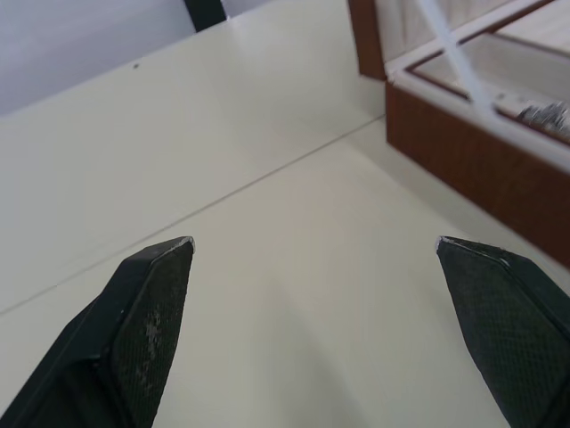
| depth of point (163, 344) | 7.5 cm |
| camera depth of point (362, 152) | 27.1 cm |
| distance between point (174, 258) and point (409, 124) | 20.0 cm |
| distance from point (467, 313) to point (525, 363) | 2.1 cm |
